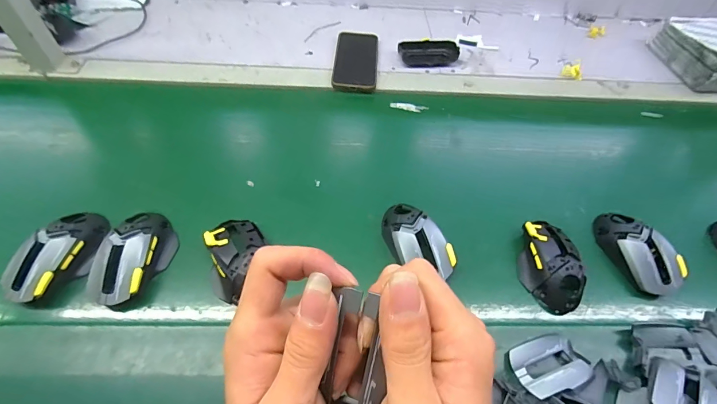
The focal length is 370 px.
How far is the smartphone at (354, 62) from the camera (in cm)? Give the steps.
Opposite edges: (354, 32), (354, 92)
Real size parallel to the image plane ~ 10.9 cm
Size in pixels = 92 - 32 = 60 px
Depth = focal length * real size / size in pixels = 370 * 10.9 / 60 = 67.2 cm
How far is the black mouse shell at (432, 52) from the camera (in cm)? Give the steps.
Opposite edges: (398, 53), (460, 53)
Real size parallel to the image plane ~ 11.4 cm
Size in pixels = 460 - 398 = 62 px
Depth = focal length * real size / size in pixels = 370 * 11.4 / 62 = 68.0 cm
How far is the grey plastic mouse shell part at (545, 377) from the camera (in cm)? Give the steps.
Opposite edges: (521, 386), (581, 356)
Real size parallel to the image plane ~ 6.9 cm
Size in pixels = sqrt((581 - 521)**2 + (386 - 356)**2) = 67 px
Depth = focal length * real size / size in pixels = 370 * 6.9 / 67 = 38.1 cm
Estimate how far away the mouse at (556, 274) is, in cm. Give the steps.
Opposite edges: (550, 224), (551, 313)
Real size parallel to the image plane ~ 11.3 cm
Size in pixels = sqrt((551 - 550)**2 + (313 - 224)**2) = 89 px
Depth = focal length * real size / size in pixels = 370 * 11.3 / 89 = 47.0 cm
